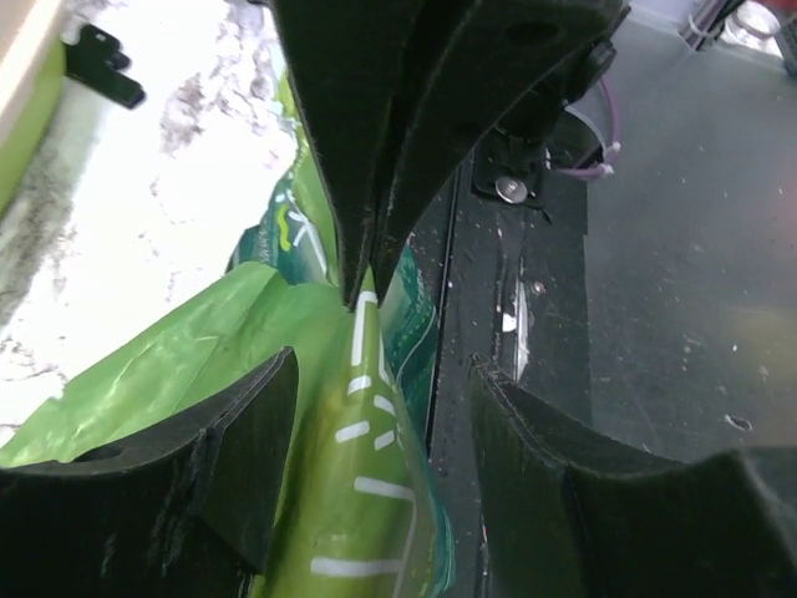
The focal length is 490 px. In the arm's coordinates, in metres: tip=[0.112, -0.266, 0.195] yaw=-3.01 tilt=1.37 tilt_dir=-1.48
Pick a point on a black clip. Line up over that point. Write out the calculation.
Black clip: pixel (95, 59)
Spot straight below the gripper: (381, 366)
Gap right in the picture ~ -0.208 m
Gap up in the picture ~ 0.299 m
Picture right, in the arm's axes = (cos(yaw), sin(yaw)) = (cos(-3.01), sin(-3.01)) = (-0.991, -0.131)
Picture up, in the arm's axes = (-sin(yaw), cos(yaw)) = (0.131, -0.991)
Move = gap right * picture right + gap up * picture up = -0.208 * (-0.991, -0.131) + 0.299 * (0.131, -0.991) = (0.245, -0.269) m
Goal = tip + move = (0.112, -0.266) + (0.245, -0.269) = (0.357, -0.535) m
Distance to move = sqrt(0.245**2 + (-0.269)**2) = 0.364 m
Lined up already (within 0.02 m)? 0.364 >= 0.02, so no
